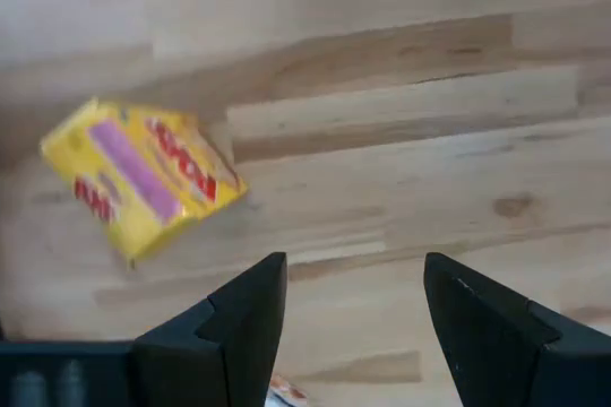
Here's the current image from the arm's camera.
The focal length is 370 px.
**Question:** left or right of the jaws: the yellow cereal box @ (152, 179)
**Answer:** left

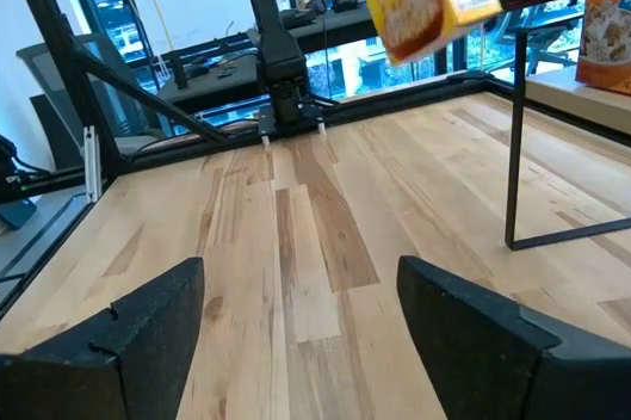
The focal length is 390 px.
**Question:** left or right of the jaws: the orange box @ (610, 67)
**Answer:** right

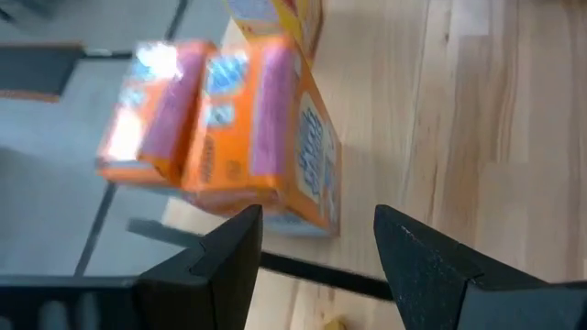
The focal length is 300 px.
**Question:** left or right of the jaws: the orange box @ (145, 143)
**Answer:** left

